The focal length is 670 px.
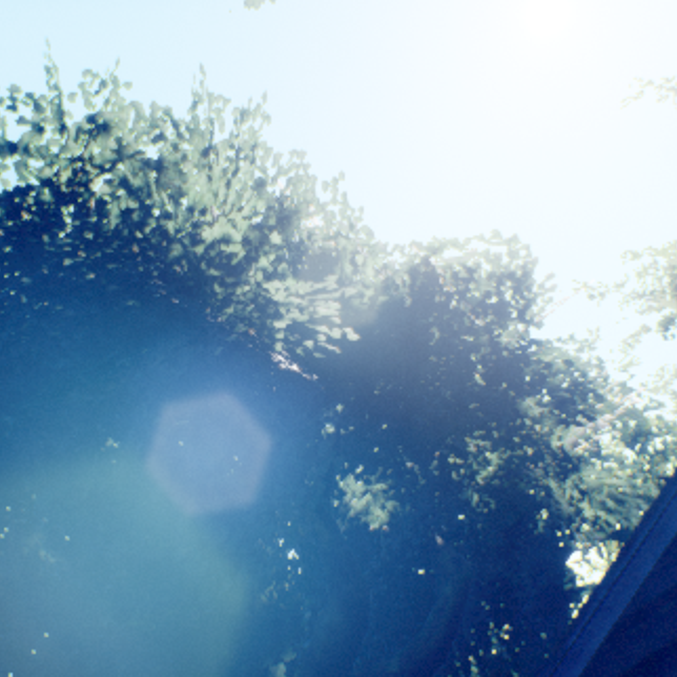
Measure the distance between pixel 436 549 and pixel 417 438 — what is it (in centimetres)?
591

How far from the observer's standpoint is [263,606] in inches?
753

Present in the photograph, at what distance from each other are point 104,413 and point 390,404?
24.1 ft

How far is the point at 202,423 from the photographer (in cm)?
1700

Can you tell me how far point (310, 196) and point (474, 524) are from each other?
15.6 m

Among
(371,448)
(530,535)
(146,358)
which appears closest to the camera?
(146,358)

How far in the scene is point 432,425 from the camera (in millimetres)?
17188

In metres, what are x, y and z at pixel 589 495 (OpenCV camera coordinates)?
(6.79, 4.33, 19.04)

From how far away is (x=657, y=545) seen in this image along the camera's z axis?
4.88m

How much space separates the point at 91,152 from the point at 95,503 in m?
9.77

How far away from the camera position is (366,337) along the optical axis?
1827 centimetres

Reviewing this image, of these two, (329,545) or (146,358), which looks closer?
(146,358)

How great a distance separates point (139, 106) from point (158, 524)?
415 inches

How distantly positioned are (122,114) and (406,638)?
19.5 m

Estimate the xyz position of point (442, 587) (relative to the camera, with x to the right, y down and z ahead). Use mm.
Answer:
(3036, 7562, 20505)

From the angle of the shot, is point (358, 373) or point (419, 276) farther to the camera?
point (419, 276)

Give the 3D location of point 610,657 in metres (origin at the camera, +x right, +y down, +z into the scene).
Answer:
(1.96, 2.34, 5.05)

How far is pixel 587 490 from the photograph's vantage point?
1907 cm

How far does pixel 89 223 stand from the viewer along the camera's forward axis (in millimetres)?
13199

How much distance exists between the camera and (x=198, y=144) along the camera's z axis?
16.5 metres

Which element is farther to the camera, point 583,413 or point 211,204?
point 583,413

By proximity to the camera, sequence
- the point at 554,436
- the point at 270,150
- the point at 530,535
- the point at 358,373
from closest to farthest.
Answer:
the point at 270,150 < the point at 358,373 < the point at 554,436 < the point at 530,535

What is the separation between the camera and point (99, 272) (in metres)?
15.0
